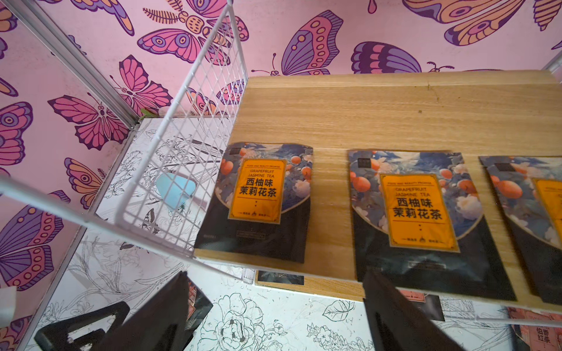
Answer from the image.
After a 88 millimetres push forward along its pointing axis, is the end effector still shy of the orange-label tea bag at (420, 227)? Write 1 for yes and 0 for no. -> 0
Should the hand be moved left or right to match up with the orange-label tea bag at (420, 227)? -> The answer is right.
